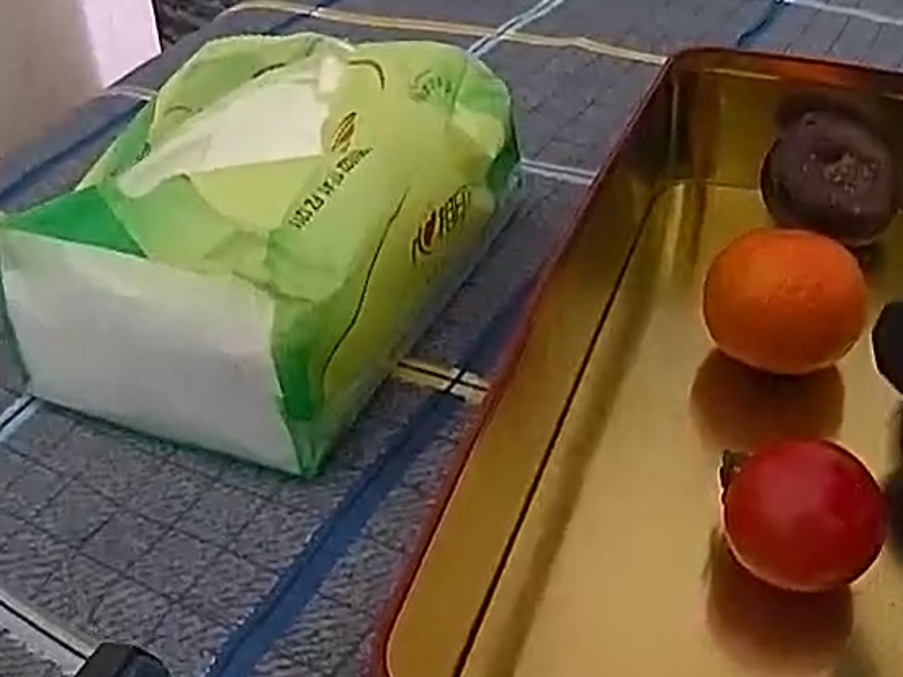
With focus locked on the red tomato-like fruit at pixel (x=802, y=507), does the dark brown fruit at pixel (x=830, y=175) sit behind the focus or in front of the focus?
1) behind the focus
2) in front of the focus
1
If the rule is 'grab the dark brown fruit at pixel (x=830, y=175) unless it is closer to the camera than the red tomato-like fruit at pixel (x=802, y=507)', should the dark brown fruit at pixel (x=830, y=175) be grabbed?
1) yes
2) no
1
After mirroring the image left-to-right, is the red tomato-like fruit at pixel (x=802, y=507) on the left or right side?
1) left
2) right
1
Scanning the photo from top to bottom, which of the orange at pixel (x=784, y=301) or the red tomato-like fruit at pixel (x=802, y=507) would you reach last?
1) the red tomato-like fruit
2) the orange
1
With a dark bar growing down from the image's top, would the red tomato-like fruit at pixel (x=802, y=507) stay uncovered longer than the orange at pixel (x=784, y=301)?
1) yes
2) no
1
